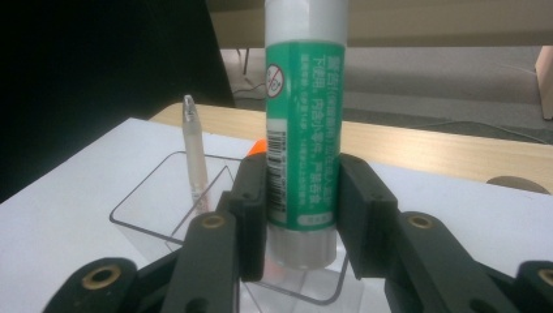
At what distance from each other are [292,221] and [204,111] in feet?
1.529

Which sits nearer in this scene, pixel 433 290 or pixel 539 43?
pixel 433 290

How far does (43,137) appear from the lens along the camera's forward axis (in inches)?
32.36

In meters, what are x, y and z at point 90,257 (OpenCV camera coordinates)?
(-0.177, 0.097, 0.269)

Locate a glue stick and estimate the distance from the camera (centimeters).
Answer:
(304,118), 7.2 centimeters

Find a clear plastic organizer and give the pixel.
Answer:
(163,196)

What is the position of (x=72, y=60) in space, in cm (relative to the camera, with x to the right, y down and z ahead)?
(-63.6, -29.9, 87.8)

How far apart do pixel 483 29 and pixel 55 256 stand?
5.209 ft

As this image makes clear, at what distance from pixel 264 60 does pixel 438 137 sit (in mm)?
2301

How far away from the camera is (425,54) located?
2036 millimetres

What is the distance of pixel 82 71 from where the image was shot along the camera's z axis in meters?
0.909

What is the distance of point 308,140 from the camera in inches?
2.86

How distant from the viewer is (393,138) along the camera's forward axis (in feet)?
1.149

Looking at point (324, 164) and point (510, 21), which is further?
point (510, 21)

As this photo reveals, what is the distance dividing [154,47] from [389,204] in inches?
50.72

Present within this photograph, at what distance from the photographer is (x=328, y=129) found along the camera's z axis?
74mm

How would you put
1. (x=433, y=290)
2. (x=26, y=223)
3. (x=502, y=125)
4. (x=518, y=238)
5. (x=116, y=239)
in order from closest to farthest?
1. (x=433, y=290)
2. (x=518, y=238)
3. (x=116, y=239)
4. (x=26, y=223)
5. (x=502, y=125)

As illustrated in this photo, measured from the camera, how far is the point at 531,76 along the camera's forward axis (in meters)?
1.574

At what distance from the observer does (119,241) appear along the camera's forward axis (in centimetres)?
27.8
